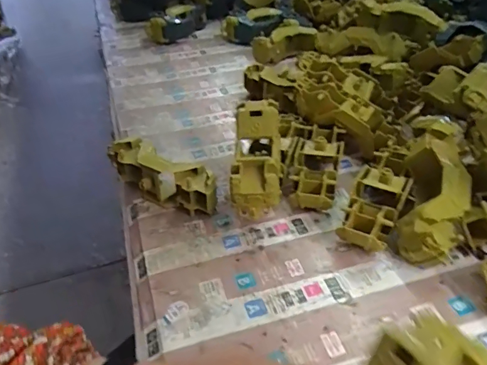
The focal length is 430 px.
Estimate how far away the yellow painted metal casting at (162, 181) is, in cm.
55.6
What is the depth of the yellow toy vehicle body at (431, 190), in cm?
46.6
